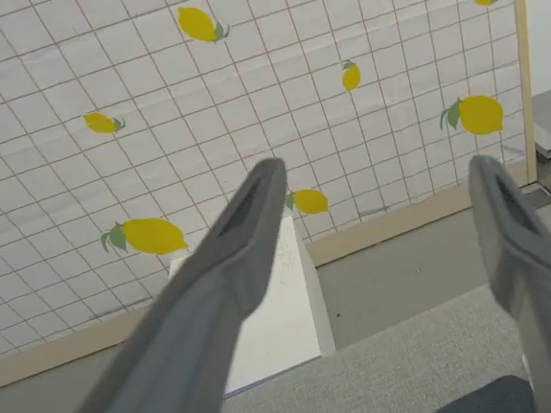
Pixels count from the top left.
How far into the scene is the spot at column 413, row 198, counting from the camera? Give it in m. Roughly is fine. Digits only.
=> 0.87
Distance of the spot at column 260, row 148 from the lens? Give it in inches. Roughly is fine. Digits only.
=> 30
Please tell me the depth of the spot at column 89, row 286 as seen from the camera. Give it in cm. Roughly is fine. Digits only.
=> 90
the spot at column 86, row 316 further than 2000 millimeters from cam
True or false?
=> false
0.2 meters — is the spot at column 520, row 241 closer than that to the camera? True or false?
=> true
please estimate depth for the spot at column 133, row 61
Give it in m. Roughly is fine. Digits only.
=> 0.67
